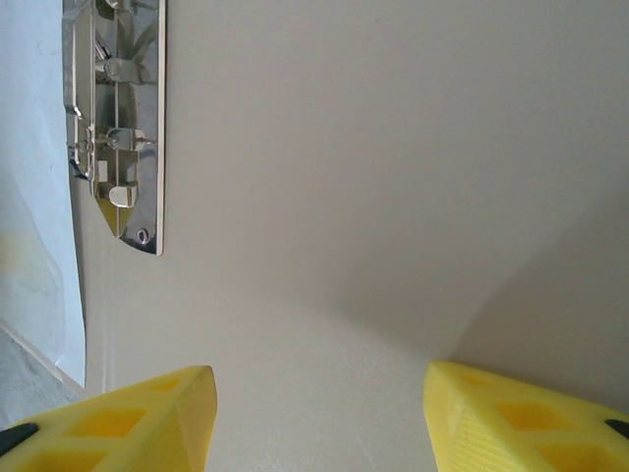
Prompt: How far into the scene is the clip near (116,118), counting from the camera in m?
Response: 0.152 m

Prompt: How far into the scene is the surface at (208,186), counting from the camera in m?
Response: 0.130 m

Prompt: How far into the scene is the surface at (71,252), counting from the camera in m?
Response: 0.197 m

Prompt: How far into the scene is the surface at (15,402), counting from the camera in m?
Response: 0.295 m

Prompt: How far into the scene is the surface at (486,431), counting from the camera in m?
Response: 0.062 m

Prompt: How far into the scene is the surface at (20,60), counting from the camera in m?
Response: 0.200 m

Prompt: How far from the camera would you say the surface at (263,152) is in m?
Response: 0.114 m

Prompt: Tell me the distance from the camera to the surface at (345,403). I need it in m.
Response: 0.110 m

